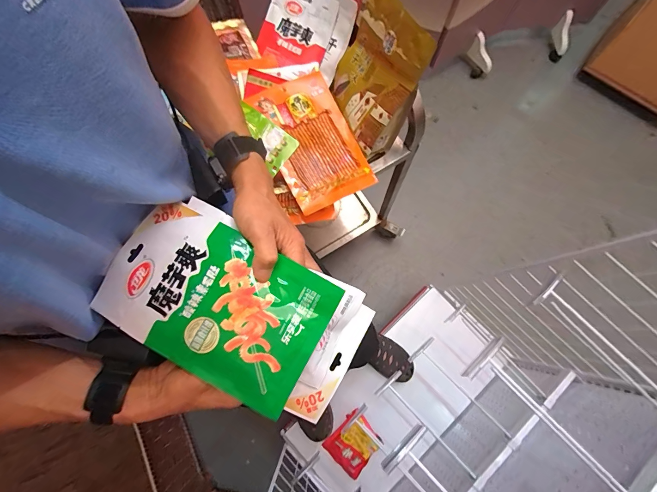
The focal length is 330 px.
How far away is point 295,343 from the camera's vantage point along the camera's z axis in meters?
0.341

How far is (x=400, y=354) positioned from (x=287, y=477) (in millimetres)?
489

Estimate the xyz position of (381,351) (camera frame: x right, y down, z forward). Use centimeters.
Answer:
(17.4, 34.9, 107.3)

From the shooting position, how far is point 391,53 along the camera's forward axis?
0.551 metres

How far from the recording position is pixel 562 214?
139.0cm

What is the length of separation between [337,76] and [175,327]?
0.574m

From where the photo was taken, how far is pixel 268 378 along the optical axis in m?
0.337

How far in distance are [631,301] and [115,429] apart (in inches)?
46.96

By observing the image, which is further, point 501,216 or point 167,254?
point 501,216

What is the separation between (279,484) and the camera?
2.861 ft

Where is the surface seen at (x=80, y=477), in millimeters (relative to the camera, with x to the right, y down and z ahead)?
(-566, 527, 743)

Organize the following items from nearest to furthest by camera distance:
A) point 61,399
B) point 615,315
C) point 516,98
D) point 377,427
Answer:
point 61,399 → point 615,315 → point 377,427 → point 516,98

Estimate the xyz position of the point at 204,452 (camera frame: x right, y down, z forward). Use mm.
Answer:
(-505, 841, 1327)

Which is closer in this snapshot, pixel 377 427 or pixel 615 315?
pixel 615 315

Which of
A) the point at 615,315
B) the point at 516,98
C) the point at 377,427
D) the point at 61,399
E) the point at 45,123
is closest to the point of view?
the point at 45,123

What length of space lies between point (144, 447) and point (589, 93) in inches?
88.62

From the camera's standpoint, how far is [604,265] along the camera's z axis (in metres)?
0.491

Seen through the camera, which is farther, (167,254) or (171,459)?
(171,459)

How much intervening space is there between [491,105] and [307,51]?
117.0 cm

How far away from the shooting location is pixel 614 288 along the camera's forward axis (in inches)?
19.87

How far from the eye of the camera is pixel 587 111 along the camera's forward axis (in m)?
1.497

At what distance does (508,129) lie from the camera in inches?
58.32

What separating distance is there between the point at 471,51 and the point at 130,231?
167.5 centimetres
